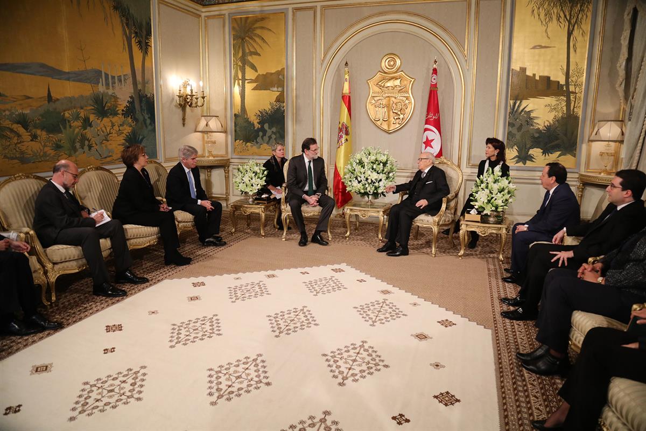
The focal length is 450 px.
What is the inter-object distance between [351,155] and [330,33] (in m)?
2.35

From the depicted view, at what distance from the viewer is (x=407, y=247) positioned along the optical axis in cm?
643

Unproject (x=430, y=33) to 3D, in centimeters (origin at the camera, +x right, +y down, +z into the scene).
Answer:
(190, -322, 792)

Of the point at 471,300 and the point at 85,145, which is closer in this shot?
the point at 471,300

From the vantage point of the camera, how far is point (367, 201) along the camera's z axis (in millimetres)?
7422

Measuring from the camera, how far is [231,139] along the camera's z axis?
30.9 ft

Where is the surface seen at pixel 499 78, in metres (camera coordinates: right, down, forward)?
(3.00, -2.32, 7.61)

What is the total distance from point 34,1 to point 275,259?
4.46 m

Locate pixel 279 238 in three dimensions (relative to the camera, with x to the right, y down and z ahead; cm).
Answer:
(-71, 37, 734)

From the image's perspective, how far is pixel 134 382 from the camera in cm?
321

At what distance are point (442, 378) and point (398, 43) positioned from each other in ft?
21.4

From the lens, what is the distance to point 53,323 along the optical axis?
407cm

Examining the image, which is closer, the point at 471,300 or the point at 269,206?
the point at 471,300

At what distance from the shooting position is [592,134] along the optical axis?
684 cm

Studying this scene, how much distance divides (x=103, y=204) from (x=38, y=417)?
3.64m

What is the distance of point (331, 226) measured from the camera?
817 cm

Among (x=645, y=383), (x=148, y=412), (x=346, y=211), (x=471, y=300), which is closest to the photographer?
(x=645, y=383)

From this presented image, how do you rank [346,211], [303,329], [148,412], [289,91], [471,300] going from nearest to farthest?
[148,412]
[303,329]
[471,300]
[346,211]
[289,91]

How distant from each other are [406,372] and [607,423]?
1340 mm

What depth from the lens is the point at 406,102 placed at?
8.25 meters

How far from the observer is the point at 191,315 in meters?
4.35

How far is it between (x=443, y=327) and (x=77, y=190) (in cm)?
466
